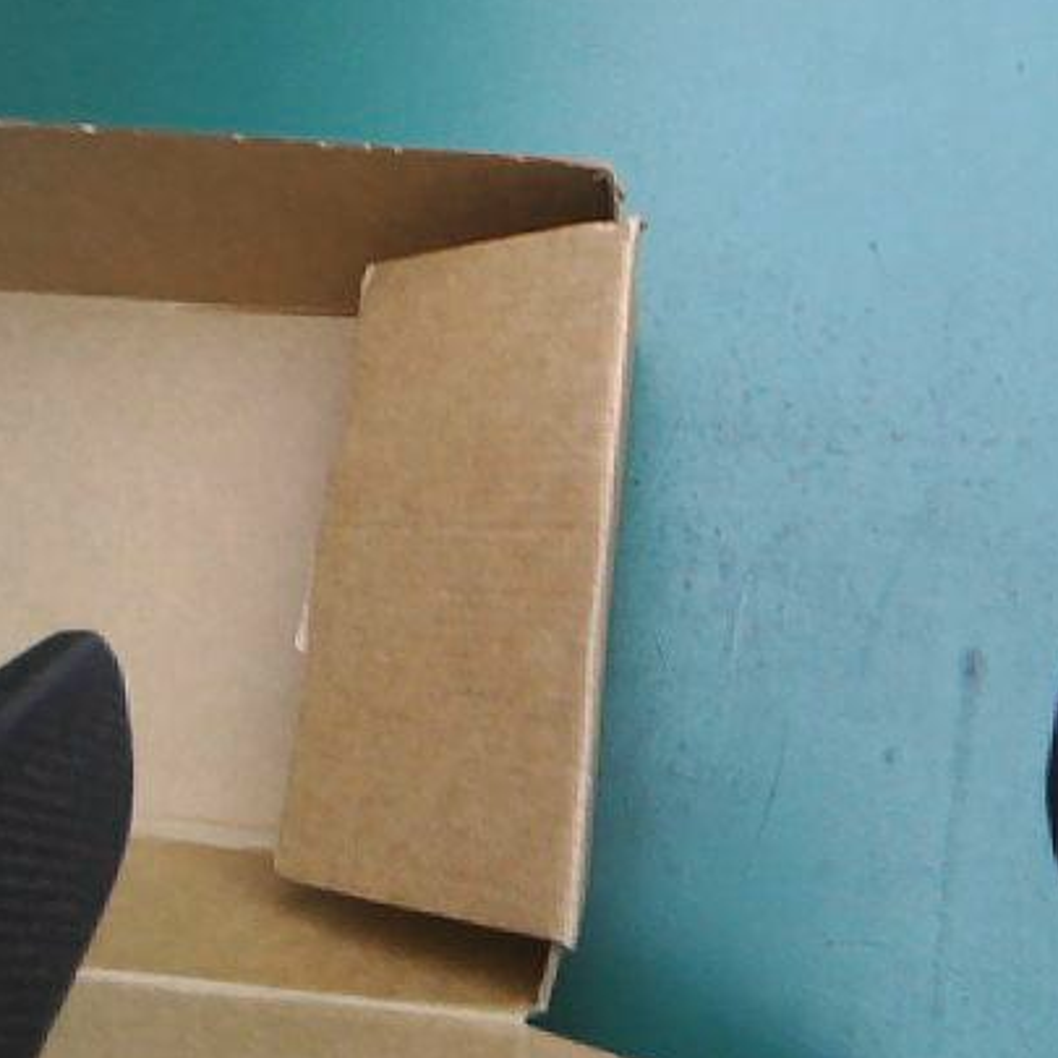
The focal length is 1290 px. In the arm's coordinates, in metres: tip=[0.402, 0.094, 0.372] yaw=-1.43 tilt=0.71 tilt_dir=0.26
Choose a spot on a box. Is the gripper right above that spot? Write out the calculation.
Box: at (262, 414)
Going straight down, the gripper lands at: (658, 808)
Offset right in the image: about -0.135 m
Offset up in the image: about 0.125 m
Image right, in the arm's axes = (cos(yaw), sin(yaw)) = (cos(-1.43), sin(-1.43)) = (0.140, -0.990)
Image up, in the arm's axes = (-sin(yaw), cos(yaw)) = (0.990, 0.140)
Move = offset right * image right + offset up * image up = -0.135 * (0.140, -0.990) + 0.125 * (0.990, 0.140) = (0.105, 0.151) m
New position = tip + move = (0.402, 0.094) + (0.105, 0.151) = (0.507, 0.245) m
Length of the move = sqrt(0.105^2 + 0.151^2) = 0.184 m
Lined up (within 0.02 m)? 0.184 >= 0.02, so no
